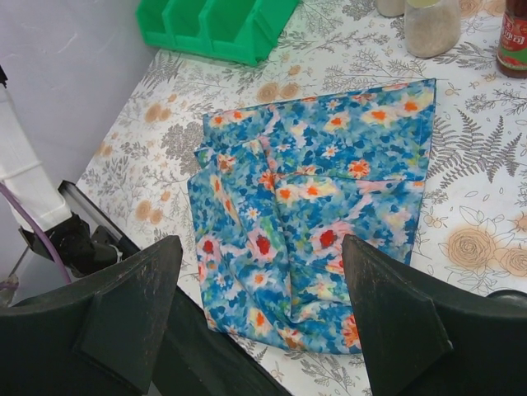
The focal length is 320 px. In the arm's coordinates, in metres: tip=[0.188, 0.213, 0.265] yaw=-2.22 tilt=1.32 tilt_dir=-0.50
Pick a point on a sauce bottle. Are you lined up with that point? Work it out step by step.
Sauce bottle: pixel (513, 39)
Going straight down, the gripper lands at: (376, 300)
Error right in the picture ≈ 0.172 m
Error up in the picture ≈ 0.230 m
Picture right, in the arm's axes = (cos(yaw), sin(yaw)) = (cos(-2.22), sin(-2.22)) = (-0.605, -0.797)
Picture up, in the arm's axes = (-sin(yaw), cos(yaw)) = (0.797, -0.605)
Move = error right × picture right + error up × picture up = 0.172 × (-0.605, -0.797) + 0.230 × (0.797, -0.605) = (0.079, -0.276) m
Goal = tip + move = (0.188, 0.213) + (0.079, -0.276) = (0.267, -0.063) m
Length of the move = √(0.079² + (-0.276)²) = 0.287 m
Lined up (within 0.02 m)? 0.287 ≥ 0.02, so no
